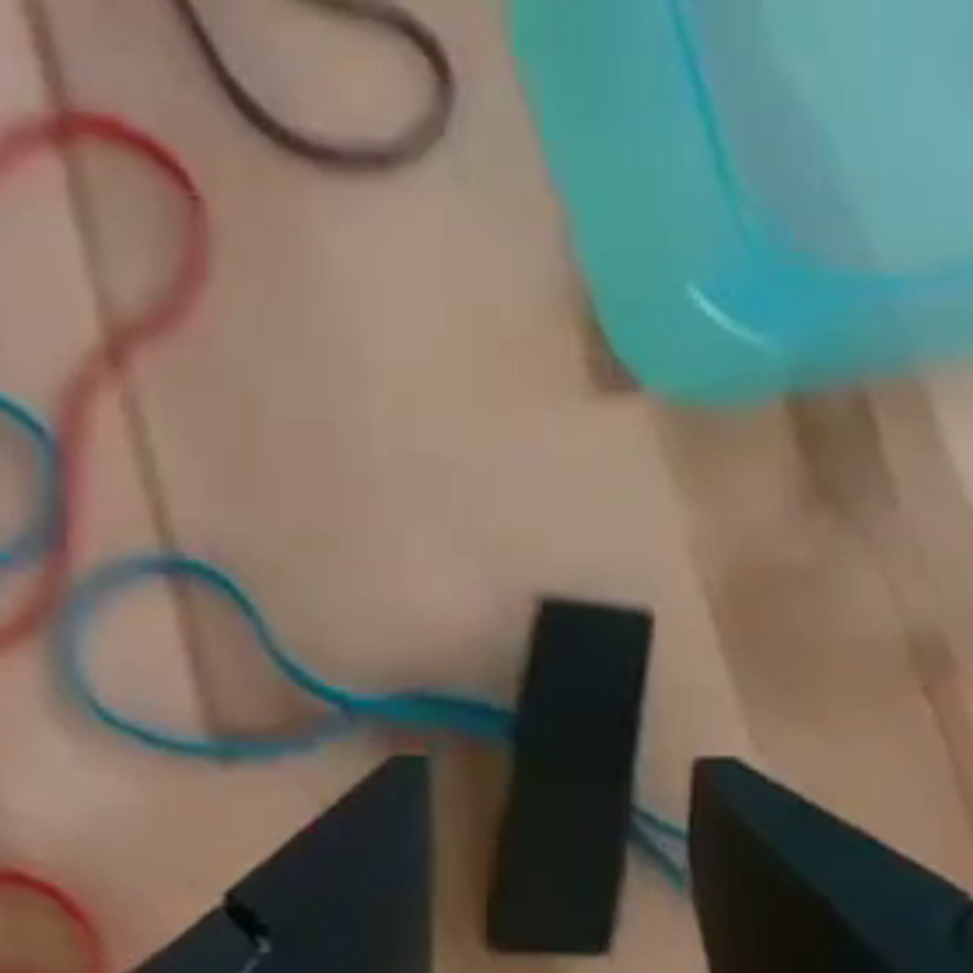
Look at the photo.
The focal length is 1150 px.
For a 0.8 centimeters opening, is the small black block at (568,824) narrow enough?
no
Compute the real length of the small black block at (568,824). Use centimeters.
5.6 centimeters
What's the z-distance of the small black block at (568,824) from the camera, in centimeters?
18.2 centimeters
